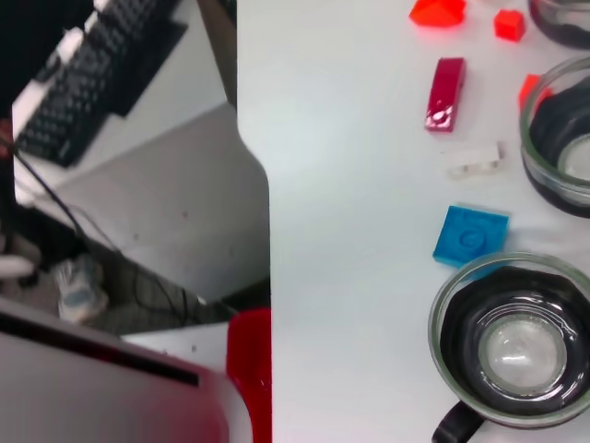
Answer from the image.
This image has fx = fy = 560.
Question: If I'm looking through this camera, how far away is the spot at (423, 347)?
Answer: ~29.9 centimeters.

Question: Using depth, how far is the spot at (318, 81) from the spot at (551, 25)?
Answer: ~15.2 centimeters.

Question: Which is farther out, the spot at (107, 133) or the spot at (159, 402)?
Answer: The spot at (107, 133).

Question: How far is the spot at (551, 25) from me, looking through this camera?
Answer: ~31.5 centimeters.

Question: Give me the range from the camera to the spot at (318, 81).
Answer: ~39.6 centimeters.

